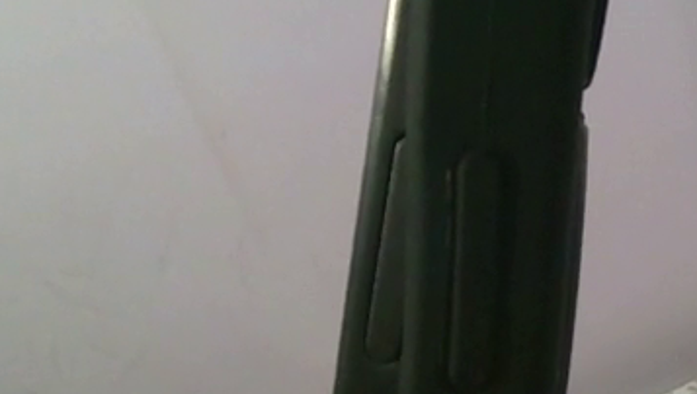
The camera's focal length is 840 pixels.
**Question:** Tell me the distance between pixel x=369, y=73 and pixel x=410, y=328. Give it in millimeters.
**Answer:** I'd say 641 millimeters.

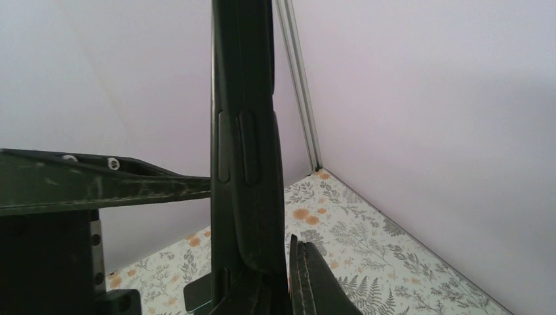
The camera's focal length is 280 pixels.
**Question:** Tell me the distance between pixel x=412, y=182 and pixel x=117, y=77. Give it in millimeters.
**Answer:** I'd say 638 millimeters.

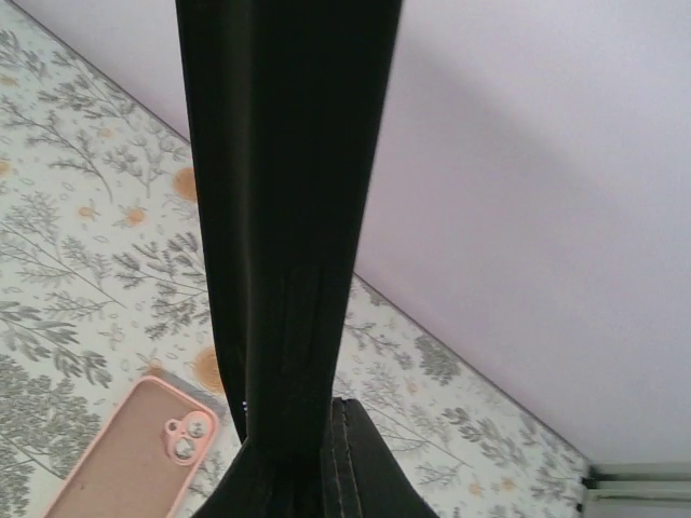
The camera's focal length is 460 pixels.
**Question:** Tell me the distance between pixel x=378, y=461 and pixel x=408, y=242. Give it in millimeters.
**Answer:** I'd say 362 millimeters.

